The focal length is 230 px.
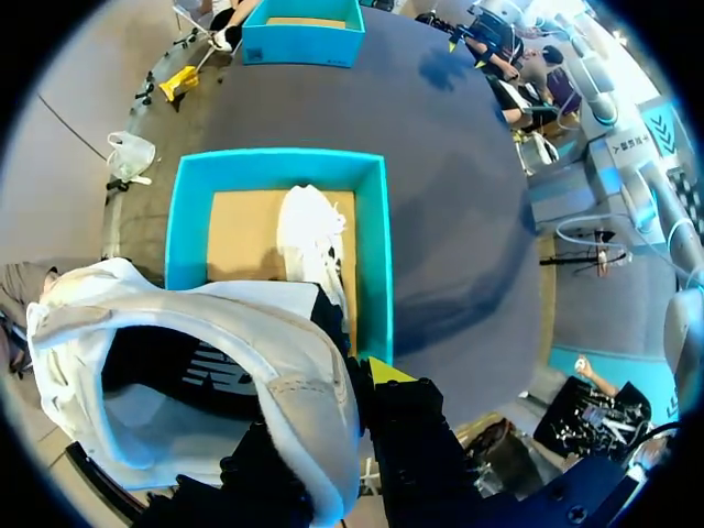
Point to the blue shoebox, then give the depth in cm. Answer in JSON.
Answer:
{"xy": [374, 243], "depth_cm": 34.3}

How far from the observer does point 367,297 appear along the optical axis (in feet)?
1.22

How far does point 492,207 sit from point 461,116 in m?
0.31

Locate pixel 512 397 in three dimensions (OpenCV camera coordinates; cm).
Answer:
(54.5, 43.1, 55.2)

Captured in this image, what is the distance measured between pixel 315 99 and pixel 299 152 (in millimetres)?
290

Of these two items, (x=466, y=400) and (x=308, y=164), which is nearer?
(x=308, y=164)

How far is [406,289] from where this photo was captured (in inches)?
18.27

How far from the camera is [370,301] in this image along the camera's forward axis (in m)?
0.36

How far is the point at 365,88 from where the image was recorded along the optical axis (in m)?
0.47

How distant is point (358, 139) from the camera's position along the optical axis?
459mm

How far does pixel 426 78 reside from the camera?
0.54 meters

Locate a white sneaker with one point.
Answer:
(221,319)

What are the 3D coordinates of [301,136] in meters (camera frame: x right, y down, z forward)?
(-0.102, -0.280, 0.427)

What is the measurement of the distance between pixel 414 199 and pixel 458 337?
33.4cm

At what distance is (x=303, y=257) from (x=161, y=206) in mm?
343

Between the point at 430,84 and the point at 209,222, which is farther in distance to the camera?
the point at 430,84

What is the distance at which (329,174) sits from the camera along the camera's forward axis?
357mm

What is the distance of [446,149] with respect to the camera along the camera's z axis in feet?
1.71

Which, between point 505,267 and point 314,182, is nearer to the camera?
point 314,182
